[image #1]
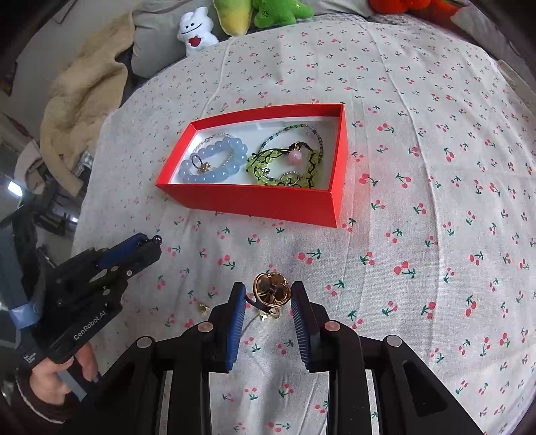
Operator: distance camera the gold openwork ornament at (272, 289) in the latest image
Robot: 125 mm.
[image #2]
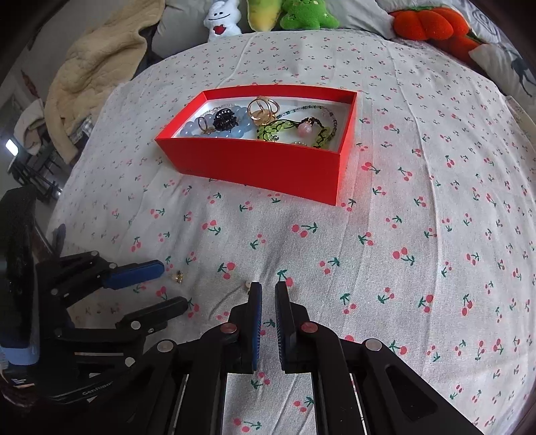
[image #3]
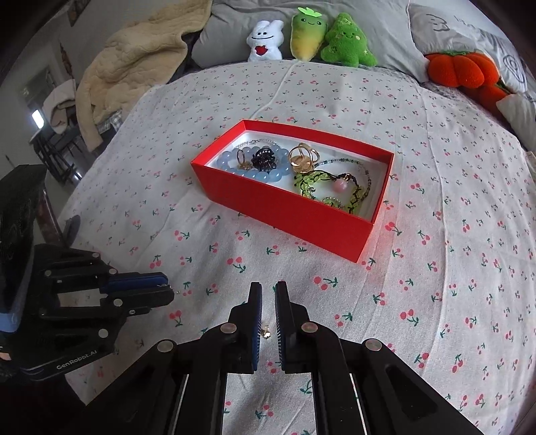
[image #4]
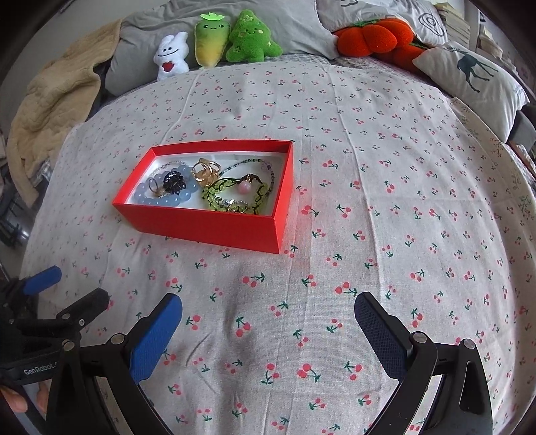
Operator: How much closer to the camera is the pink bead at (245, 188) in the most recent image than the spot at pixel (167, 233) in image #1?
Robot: 51 mm.
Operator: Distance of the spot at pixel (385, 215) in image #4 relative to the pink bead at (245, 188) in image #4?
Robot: 146 mm.
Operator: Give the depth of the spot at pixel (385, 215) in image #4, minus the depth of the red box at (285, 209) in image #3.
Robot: 32 mm.
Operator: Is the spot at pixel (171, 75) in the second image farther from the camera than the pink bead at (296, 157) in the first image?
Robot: Yes.
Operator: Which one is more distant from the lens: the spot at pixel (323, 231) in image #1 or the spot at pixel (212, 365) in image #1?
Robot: The spot at pixel (323, 231) in image #1.
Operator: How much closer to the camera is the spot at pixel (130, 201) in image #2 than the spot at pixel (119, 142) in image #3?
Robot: 261 mm.
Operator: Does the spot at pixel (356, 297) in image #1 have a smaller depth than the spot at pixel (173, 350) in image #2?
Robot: No.
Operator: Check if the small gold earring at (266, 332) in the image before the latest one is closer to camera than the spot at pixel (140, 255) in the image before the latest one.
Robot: Yes.
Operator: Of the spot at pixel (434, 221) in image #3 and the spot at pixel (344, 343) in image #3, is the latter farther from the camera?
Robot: No.
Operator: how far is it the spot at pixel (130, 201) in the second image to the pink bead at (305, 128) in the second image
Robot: 213 mm.
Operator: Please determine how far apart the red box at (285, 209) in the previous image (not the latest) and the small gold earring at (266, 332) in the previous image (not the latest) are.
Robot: 98 mm.
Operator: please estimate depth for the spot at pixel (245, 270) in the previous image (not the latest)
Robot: 178 mm.
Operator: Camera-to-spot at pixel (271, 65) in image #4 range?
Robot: 342 mm.
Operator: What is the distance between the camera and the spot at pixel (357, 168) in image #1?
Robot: 176 mm.
